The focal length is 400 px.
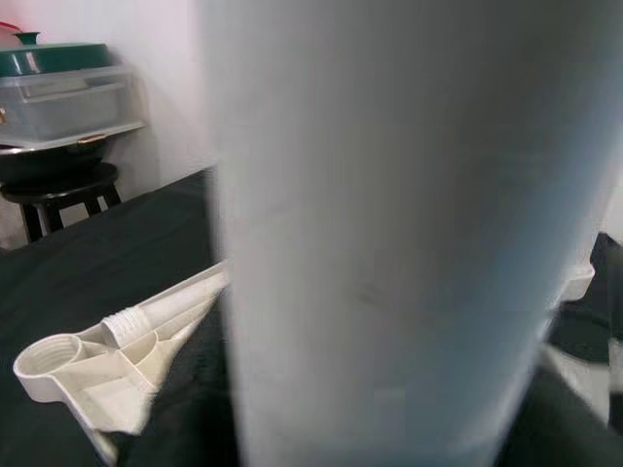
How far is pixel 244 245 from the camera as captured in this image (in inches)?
2.32

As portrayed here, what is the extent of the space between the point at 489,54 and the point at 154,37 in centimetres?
93.8

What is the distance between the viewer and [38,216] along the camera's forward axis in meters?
0.911

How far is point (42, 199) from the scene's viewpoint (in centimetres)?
86.5

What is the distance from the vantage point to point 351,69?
44 mm

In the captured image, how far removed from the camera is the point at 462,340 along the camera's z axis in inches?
2.07

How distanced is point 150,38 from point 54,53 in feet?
0.652

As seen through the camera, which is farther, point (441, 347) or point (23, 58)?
point (23, 58)

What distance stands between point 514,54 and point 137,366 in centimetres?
37.8

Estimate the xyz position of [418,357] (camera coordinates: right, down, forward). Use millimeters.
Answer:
(14, 17, 53)

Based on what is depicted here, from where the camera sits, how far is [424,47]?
4.1 cm

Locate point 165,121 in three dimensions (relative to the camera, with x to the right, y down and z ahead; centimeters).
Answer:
(-34.0, -25.8, 89.9)

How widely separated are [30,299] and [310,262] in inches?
21.47

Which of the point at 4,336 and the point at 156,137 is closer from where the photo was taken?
the point at 4,336

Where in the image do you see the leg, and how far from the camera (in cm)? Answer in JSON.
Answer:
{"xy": [389, 243], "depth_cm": 4.8}

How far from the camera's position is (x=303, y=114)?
0.047 m

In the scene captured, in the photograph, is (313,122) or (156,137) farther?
(156,137)

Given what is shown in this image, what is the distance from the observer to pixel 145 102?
2.948ft
